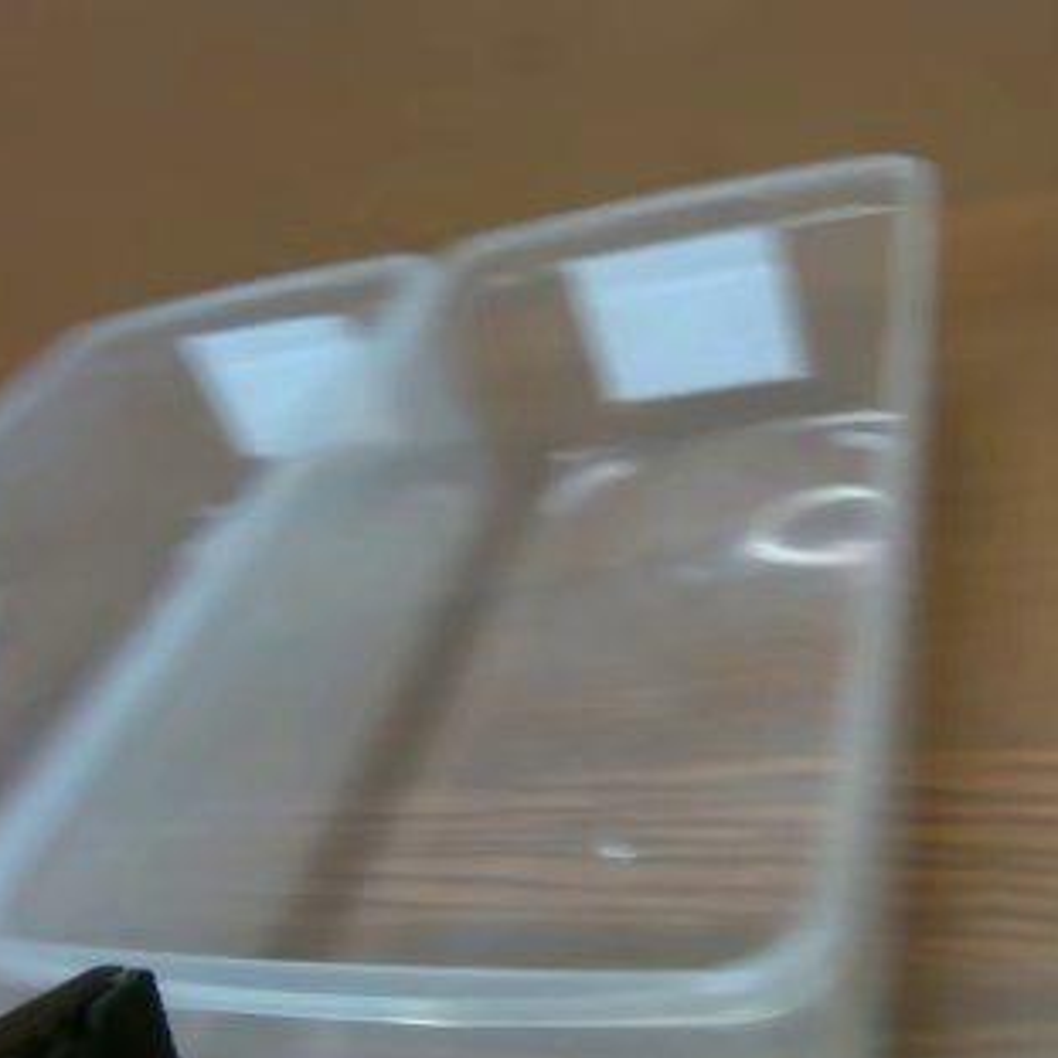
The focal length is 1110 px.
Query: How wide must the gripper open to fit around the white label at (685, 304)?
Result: 0.058 m
